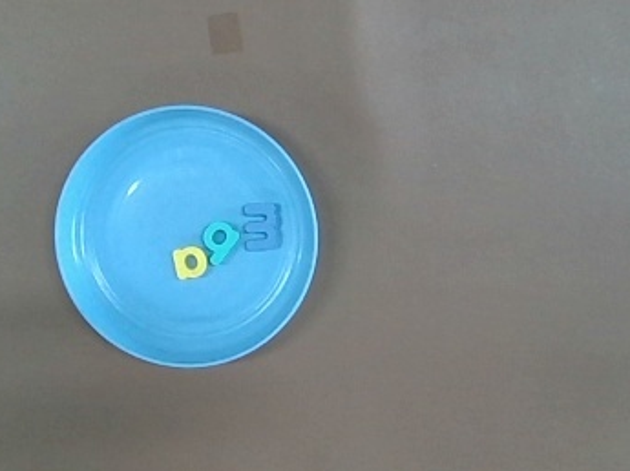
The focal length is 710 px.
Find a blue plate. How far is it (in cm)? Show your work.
Location: (172, 170)
Edges: (55, 236), (316, 236)
Apparent size = 316 − 55 = 261 px
Physical size ≈ 19.7 cm
Depth = focal length × physical size ÷ apparent size = 710 × 19.7 ÷ 261 = 53.6 cm
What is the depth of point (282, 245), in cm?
54.8
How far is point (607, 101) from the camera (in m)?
0.542
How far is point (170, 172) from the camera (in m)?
0.545
